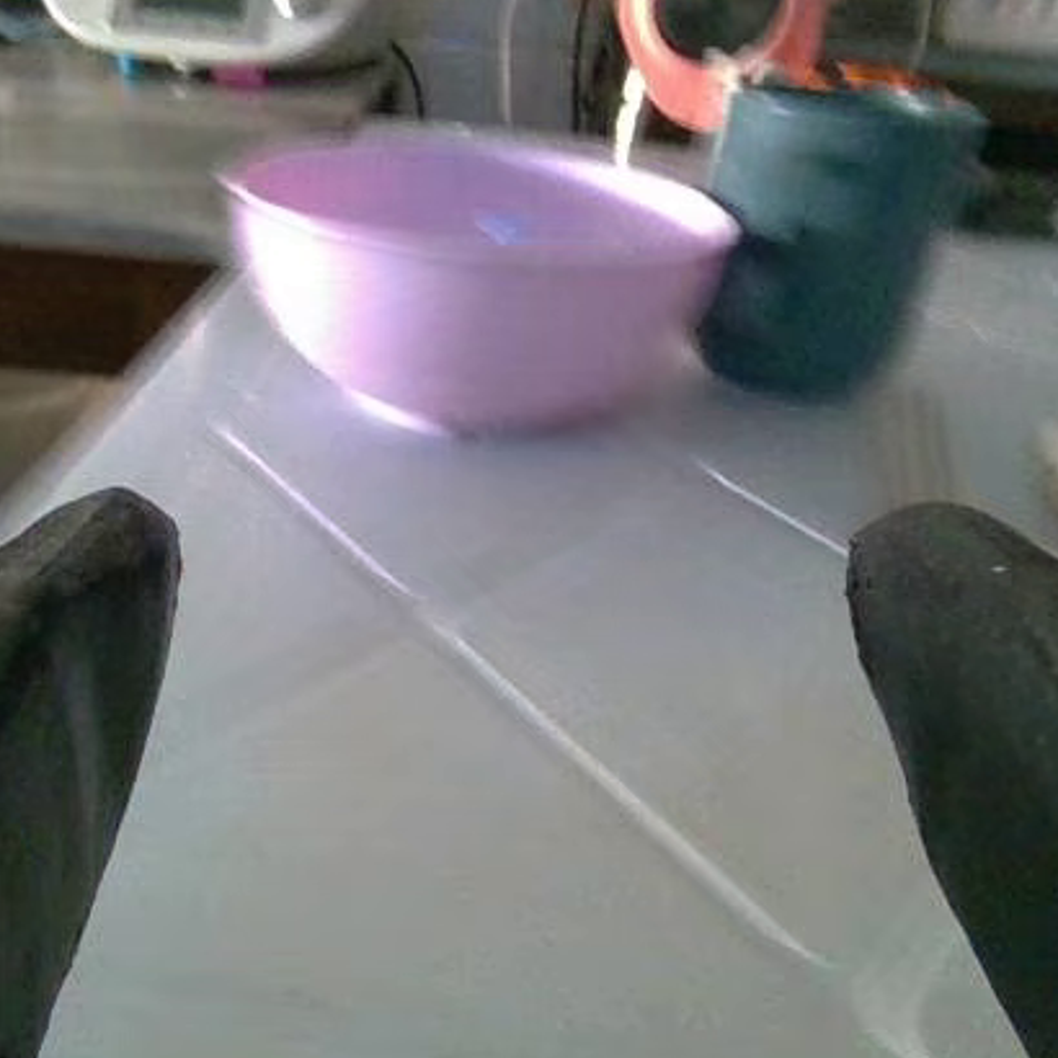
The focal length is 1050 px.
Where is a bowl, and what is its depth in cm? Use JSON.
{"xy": [481, 285], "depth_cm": 23.9}
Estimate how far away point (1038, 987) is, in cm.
7.1
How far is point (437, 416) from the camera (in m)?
0.274
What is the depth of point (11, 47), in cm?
88.3
